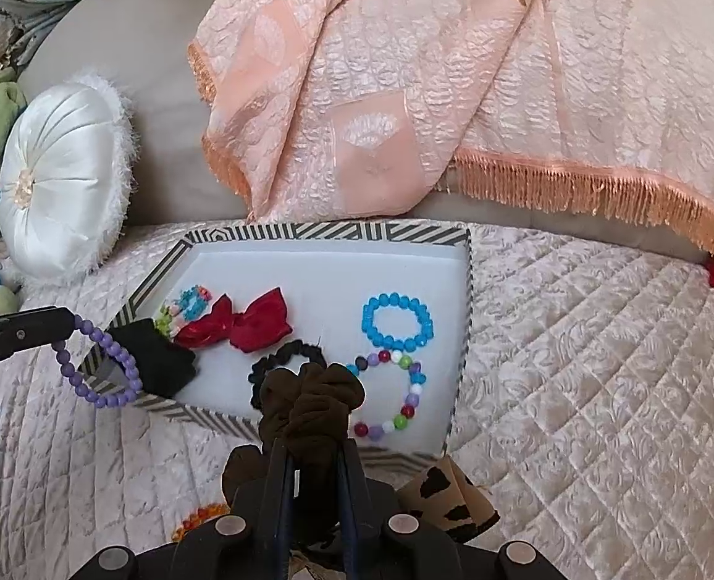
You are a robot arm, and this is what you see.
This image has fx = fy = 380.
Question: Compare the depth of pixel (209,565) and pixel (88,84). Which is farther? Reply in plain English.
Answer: Pixel (88,84) is deeper.

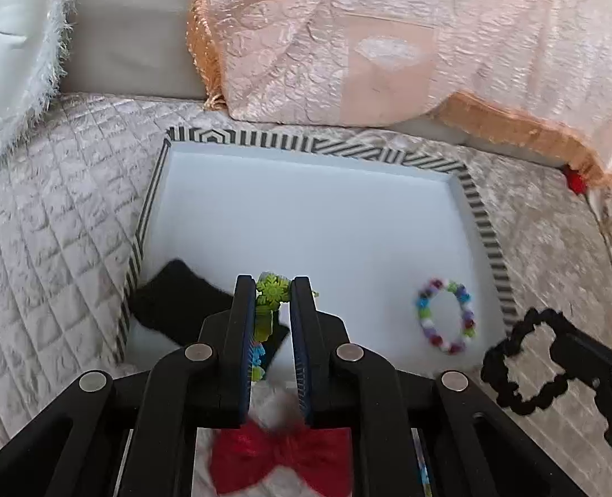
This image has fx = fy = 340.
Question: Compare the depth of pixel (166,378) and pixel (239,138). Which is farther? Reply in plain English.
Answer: Pixel (239,138) is deeper.

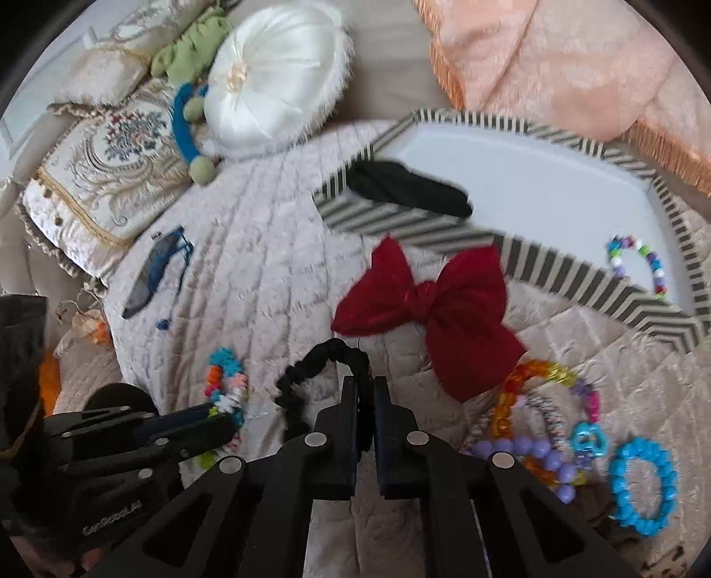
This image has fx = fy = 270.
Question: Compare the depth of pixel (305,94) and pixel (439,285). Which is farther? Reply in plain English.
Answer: Pixel (305,94) is deeper.

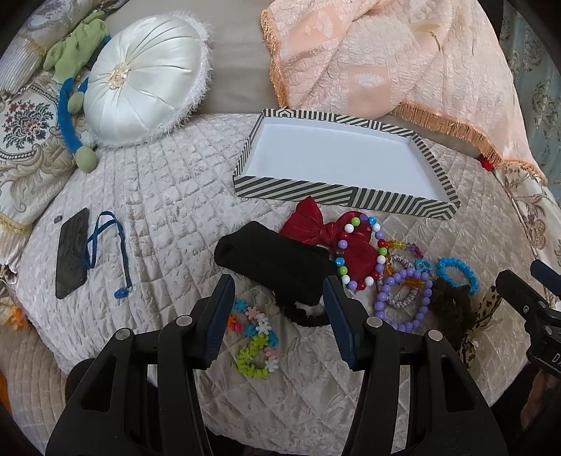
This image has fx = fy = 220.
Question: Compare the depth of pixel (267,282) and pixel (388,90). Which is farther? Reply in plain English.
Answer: Pixel (388,90) is deeper.

